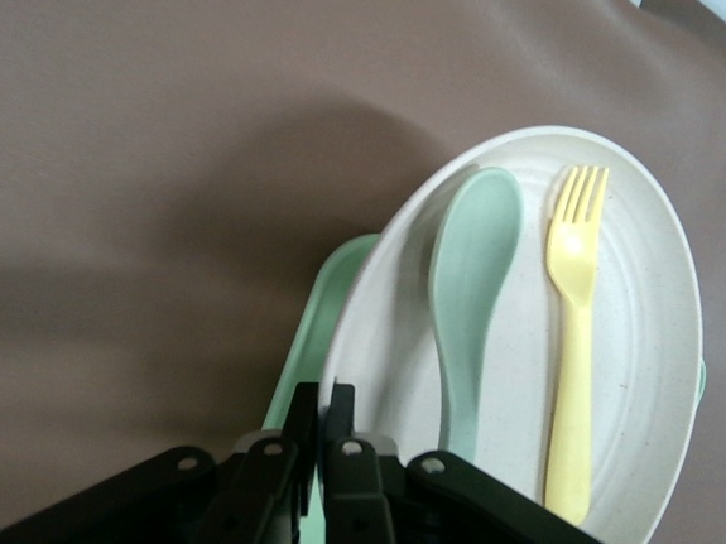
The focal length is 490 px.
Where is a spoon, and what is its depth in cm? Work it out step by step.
Position in the image: (479, 234)
Endpoints: (442, 409), (491, 168)
Size in pixels = sqrt((491 - 442)**2 + (409 - 168)**2) = 246 px
True size ~ 8.3 cm
Depth = focal length * true size / size in pixels = 490 * 8.3 / 246 = 16.5 cm
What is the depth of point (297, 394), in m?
0.15
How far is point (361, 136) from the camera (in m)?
0.25
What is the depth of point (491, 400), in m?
0.20
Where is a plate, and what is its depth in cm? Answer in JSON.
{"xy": [647, 338], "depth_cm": 22.2}
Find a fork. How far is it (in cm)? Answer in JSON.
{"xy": [576, 216], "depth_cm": 19.3}
